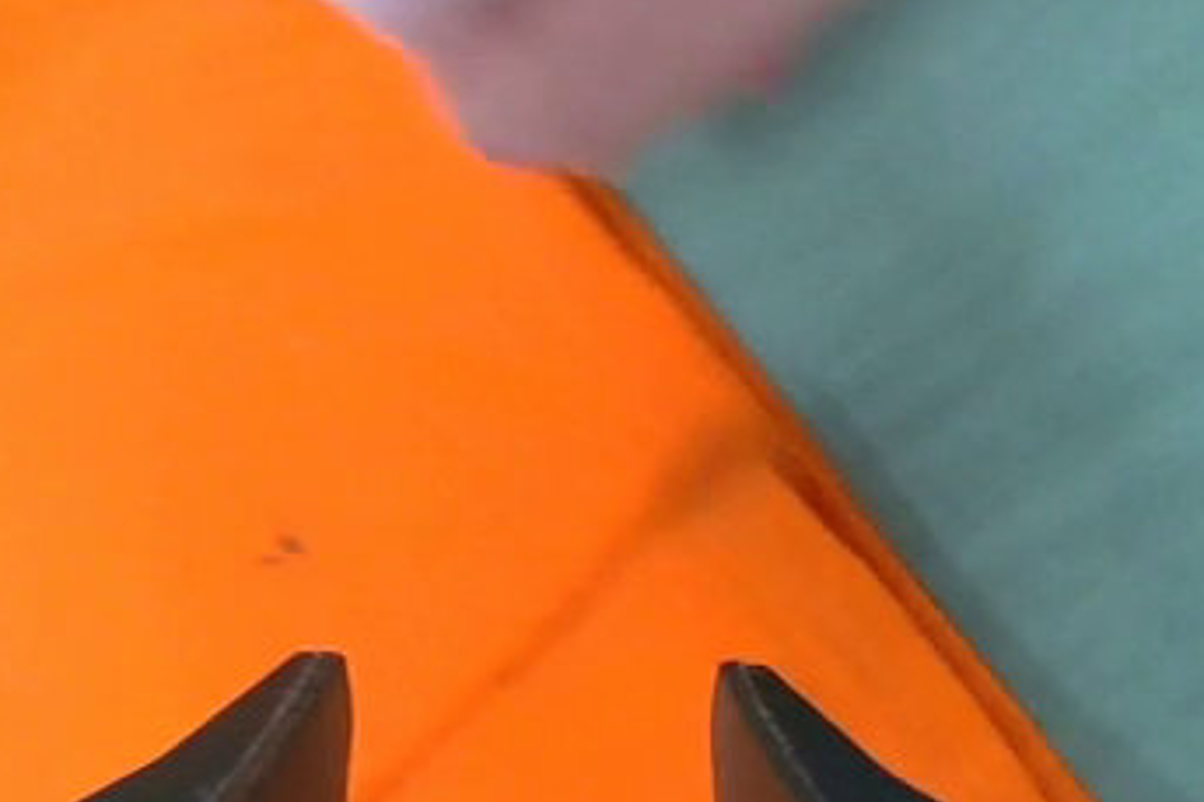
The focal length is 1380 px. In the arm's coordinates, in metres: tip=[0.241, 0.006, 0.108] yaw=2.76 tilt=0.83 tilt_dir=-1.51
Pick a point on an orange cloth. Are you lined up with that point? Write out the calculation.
Orange cloth: pixel (78, 351)
Spot straight below the gripper: (765, 559)
Error right in the image ≈ -0.146 m
Error up in the image ≈ 0.033 m
Image right, in the arm's axes = (cos(yaw), sin(yaw)) = (cos(2.76), sin(2.76)) = (-0.928, 0.372)
Image up, in the arm's axes = (-sin(yaw), cos(yaw)) = (-0.372, -0.928)
Move = error right · image right + error up · image up = -0.146 · (-0.928, 0.372) + 0.033 · (-0.372, -0.928) = (0.123, -0.085) m
Target = tip + move = (0.241, 0.006) + (0.123, -0.085) = (0.364, -0.079) m
Distance to move = √(0.123² + (-0.085)²) = 0.150 m
Lined up (within 0.02 m)? 0.150 ≥ 0.02, so no
